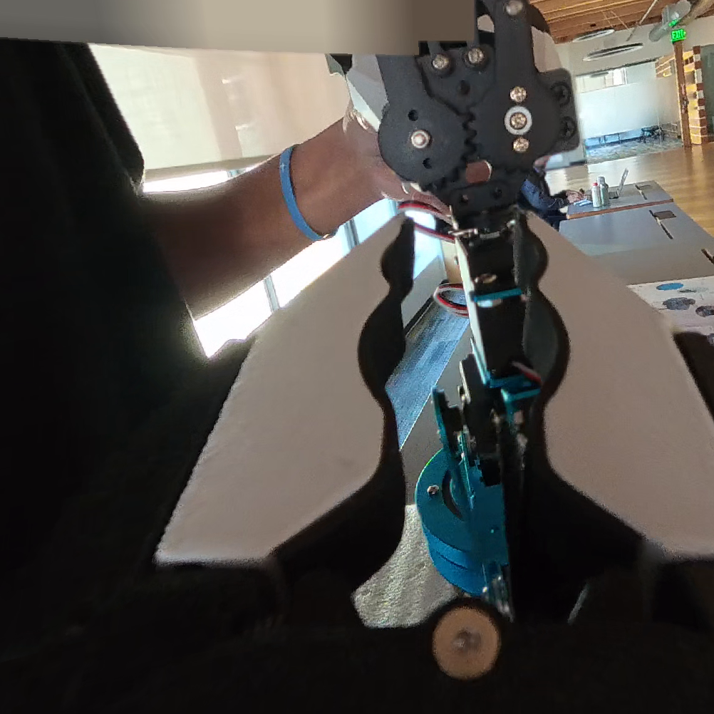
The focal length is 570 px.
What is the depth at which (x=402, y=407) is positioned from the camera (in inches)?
124.90

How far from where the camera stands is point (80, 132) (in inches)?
12.56

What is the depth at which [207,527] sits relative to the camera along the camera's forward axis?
0.242 feet

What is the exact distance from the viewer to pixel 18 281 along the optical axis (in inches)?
10.98

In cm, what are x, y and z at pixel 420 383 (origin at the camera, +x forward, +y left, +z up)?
(339.3, -40.4, -12.3)

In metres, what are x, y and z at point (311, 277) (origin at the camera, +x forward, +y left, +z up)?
(3.400, 0.229, 0.490)

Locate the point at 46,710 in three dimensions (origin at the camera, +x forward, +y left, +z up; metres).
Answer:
(0.062, 0.026, -0.030)

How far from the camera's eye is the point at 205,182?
8.392 ft

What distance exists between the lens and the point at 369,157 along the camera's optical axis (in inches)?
14.09

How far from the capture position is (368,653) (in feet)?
0.183

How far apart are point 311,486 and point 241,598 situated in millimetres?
14

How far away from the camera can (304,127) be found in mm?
3205

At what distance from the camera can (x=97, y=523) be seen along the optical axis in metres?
0.076
